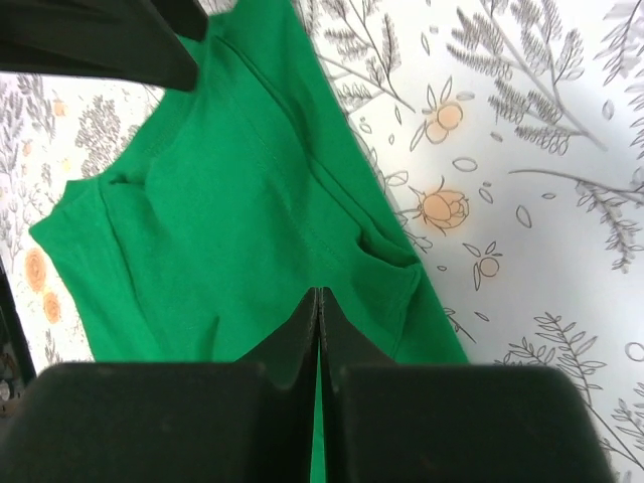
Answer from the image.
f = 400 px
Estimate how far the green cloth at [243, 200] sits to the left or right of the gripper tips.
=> Left 3.5 centimeters
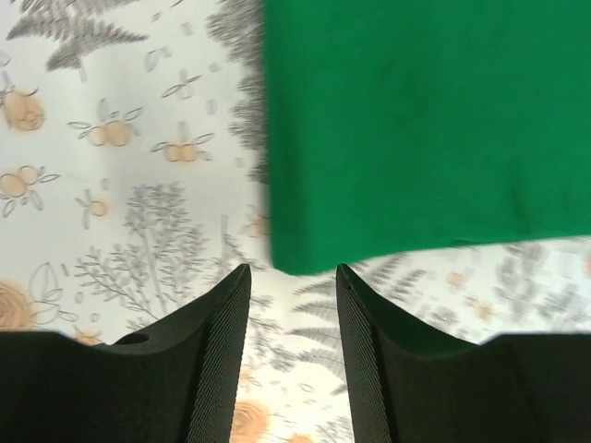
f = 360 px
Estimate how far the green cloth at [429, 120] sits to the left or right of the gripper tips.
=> Right 7.9 centimeters
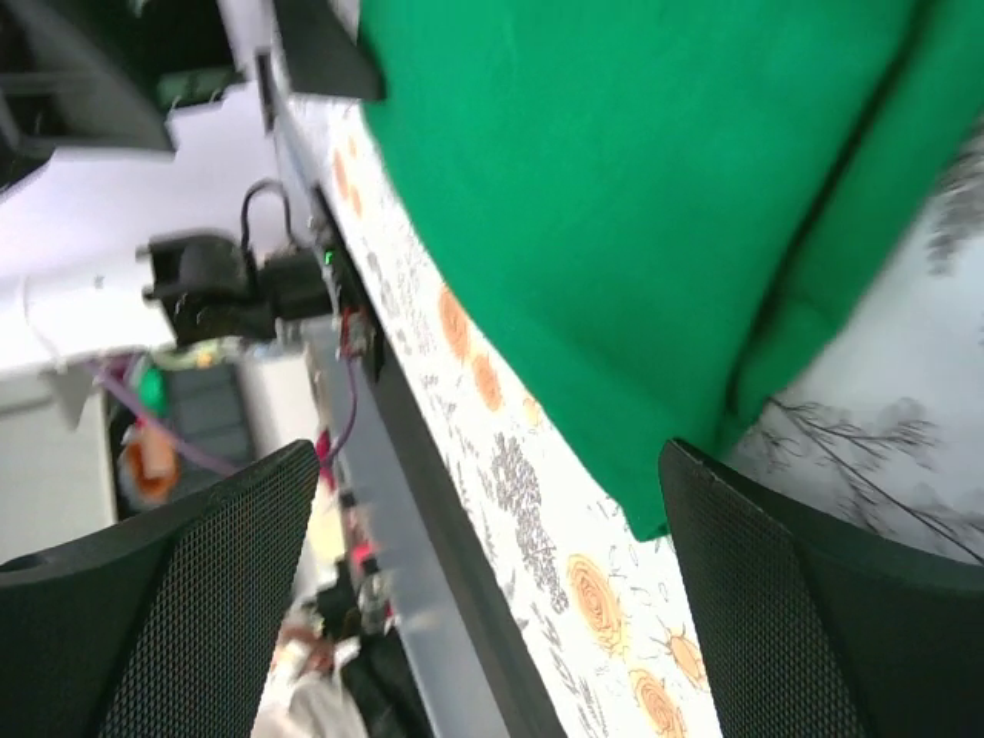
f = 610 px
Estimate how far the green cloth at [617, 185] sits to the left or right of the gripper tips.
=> Right 3.0 centimeters
